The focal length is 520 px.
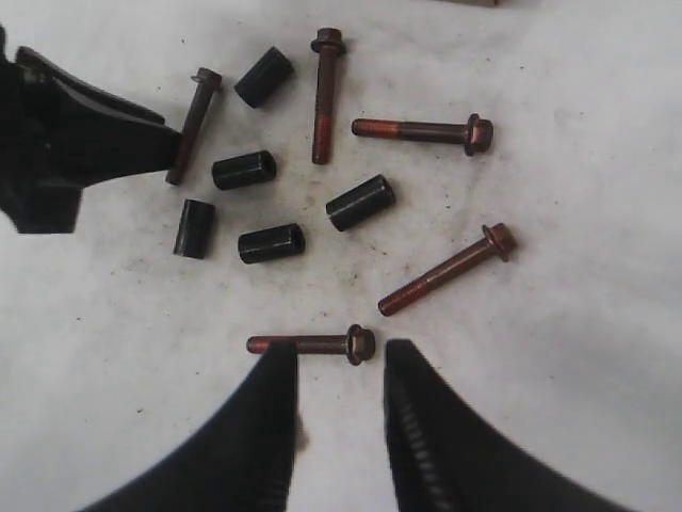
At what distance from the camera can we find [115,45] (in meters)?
0.37

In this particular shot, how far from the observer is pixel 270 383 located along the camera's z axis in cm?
9.3

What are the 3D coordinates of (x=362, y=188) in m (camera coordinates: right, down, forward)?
(0.010, -0.023, 0.270)

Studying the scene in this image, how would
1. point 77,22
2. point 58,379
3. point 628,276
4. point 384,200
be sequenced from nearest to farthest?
point 628,276 < point 384,200 < point 58,379 < point 77,22

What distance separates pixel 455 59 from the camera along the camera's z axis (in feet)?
0.90

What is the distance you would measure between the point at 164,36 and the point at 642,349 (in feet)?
1.09

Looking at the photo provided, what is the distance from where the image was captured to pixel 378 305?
0.27m

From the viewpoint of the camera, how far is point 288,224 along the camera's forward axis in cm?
29.9

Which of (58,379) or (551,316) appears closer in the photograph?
(551,316)

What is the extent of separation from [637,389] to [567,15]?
176 millimetres

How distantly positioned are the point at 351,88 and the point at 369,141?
1.33 inches

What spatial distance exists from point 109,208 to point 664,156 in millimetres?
322

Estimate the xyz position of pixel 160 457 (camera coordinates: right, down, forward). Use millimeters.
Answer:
(-108, 133, 312)

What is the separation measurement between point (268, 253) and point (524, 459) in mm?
224

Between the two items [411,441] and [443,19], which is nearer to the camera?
[411,441]

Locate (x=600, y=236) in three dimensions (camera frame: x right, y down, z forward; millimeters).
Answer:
(117, 2, 238)

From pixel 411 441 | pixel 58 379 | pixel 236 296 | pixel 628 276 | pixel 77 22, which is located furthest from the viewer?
pixel 77 22

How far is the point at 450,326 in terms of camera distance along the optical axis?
10.17 inches

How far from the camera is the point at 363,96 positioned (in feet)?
0.95

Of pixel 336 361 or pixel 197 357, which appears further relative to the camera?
pixel 197 357

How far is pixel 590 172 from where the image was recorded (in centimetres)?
24.3

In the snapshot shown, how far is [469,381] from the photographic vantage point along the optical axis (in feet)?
0.83

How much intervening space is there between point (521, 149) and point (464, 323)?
0.09m
